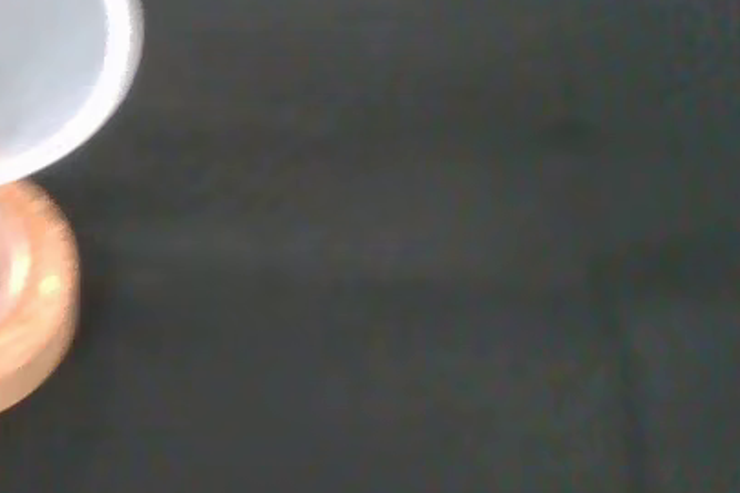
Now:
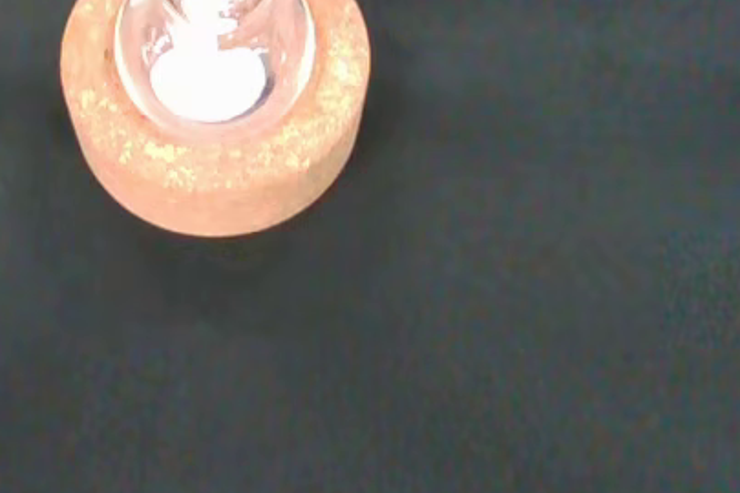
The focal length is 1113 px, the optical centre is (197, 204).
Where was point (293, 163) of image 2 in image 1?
[9, 362]
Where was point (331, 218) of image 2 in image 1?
[46, 406]
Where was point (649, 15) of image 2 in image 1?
[308, 227]
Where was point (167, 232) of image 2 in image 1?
out of view
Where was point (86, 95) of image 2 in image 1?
out of view
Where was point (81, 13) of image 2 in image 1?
out of view
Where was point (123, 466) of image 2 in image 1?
out of view
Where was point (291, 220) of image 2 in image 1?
[11, 409]
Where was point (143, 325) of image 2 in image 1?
out of view
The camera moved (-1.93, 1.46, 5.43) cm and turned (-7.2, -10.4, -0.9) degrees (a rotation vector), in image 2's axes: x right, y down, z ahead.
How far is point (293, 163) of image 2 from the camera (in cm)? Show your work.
Match in image 1: (9, 362)
Lens distortion: small
With the camera's turn undone = (9, 362) rotated by (7.2, 10.4, 0.9) degrees = (213, 218)
Disparity in x = 213 - 293 = -80 px
Pixels from centre = 213 - 197 = 16 px
Depth = (focal length * move right - pixels from centre * move ahead) / disparity = (1113 * (-1.93) - 16 * 5.43) / (-80) = (-2148.09 - 86.88) / (-80) = -2234.97 / (-80) = 27.9 cm
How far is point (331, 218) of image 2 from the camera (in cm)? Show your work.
Match in image 1: (46, 406)
Lens distortion: small
With the camera's turn undone = (46, 406) rotated by (7.2, 10.4, 0.9) degrees = (248, 262)
Disparity in x = 248 - 331 = -83 px
Pixels from centre = 248 - 197 = 51 px
Depth = (focal length * move right - pixels from centre * move ahead) / disparity = (1113 * (-1.93) - 51 * 5.43) / (-83) = (-2148.09 - 276.93) / (-83) = -2425.02 / (-83) = 29.2 cm
